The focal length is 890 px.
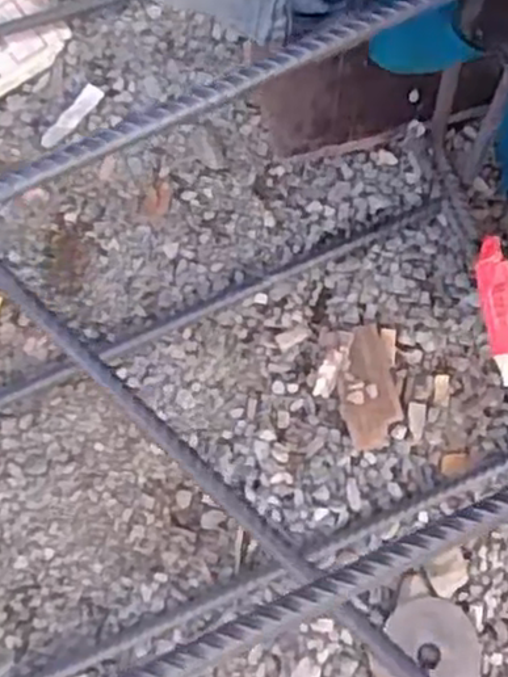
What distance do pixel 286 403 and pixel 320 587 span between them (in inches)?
11.51

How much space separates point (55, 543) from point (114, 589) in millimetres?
47

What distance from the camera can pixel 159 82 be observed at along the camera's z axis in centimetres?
64.6

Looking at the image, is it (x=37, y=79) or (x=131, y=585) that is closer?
(x=131, y=585)

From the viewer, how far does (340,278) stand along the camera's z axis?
0.612 meters

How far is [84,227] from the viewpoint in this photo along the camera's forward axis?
2.042ft

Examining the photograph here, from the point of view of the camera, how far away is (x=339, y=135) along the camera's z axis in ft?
1.991

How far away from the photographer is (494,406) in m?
0.593

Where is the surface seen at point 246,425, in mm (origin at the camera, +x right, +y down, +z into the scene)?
(-5, 57, 595)

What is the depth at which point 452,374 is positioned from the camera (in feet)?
1.963

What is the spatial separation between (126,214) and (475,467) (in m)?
0.291

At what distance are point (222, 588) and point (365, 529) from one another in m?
0.096

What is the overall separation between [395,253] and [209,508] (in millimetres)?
211

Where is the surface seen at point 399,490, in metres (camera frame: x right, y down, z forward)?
(0.093, 0.096, 0.579)

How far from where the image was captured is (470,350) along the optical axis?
600 mm

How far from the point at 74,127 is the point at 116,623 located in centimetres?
33.7

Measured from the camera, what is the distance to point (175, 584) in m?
0.566

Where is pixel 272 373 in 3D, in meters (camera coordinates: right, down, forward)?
(0.012, 0.023, 0.601)

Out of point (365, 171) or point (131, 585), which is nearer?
point (131, 585)

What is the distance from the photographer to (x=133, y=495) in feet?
1.918
